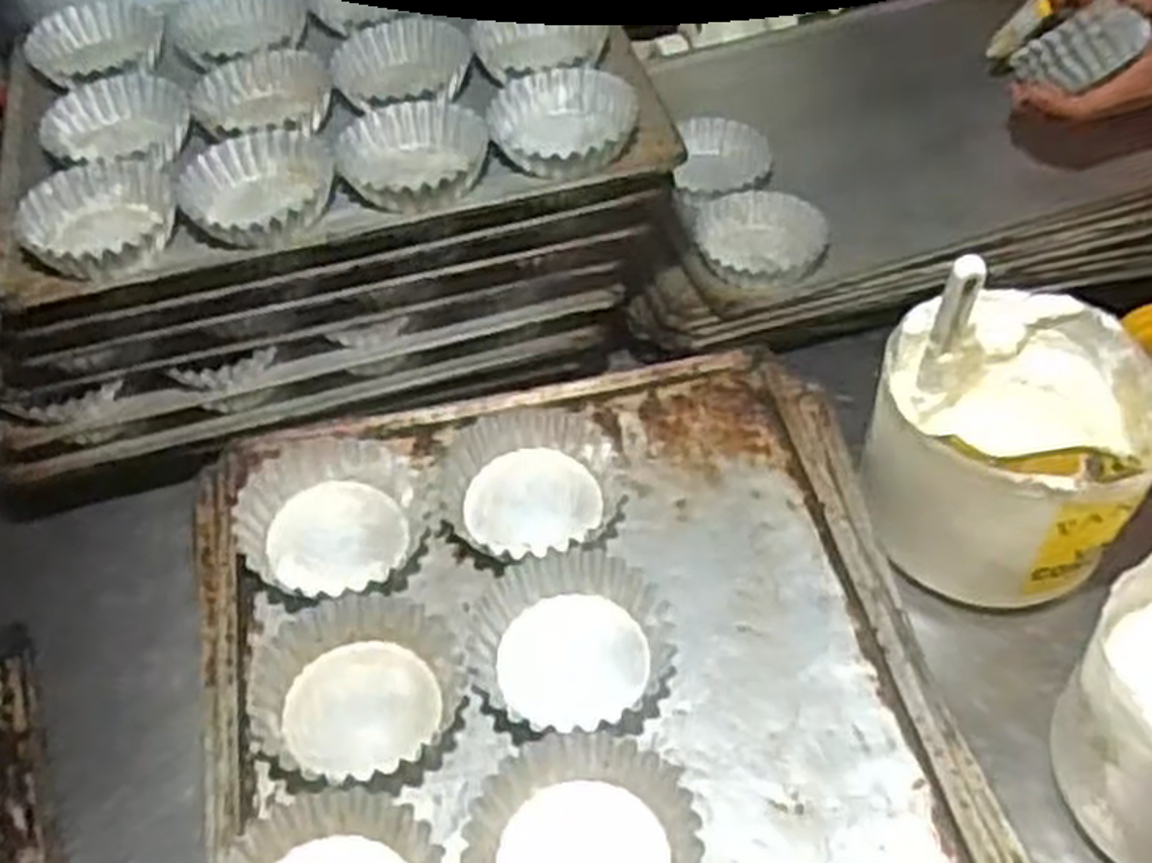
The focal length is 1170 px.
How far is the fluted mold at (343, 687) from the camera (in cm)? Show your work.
Endpoints: (248, 682), (466, 682)
True size: about 10.7 cm
Size in pixels = 466 - 248 = 218 px
Depth = focal length * true size / size in pixels = 1170 * 10.7 / 218 = 57.4 cm
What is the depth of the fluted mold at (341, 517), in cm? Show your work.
Endpoints: (232, 515), (427, 515)
True size: about 10.6 cm
Size in pixels = 427 - 232 = 195 px
Depth = focal length * true size / size in pixels = 1170 * 10.6 / 195 = 63.6 cm
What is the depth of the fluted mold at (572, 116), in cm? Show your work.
Endpoints: (486, 120), (638, 120)
True size: about 10.3 cm
Size in pixels = 638 - 486 = 152 px
Depth = focal length * true size / size in pixels = 1170 * 10.3 / 152 = 79.3 cm
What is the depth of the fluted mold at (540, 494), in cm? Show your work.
Endpoints: (438, 484), (619, 484)
True size: about 9.9 cm
Size in pixels = 619 - 438 = 181 px
Depth = focal length * true size / size in pixels = 1170 * 9.9 / 181 = 64.0 cm
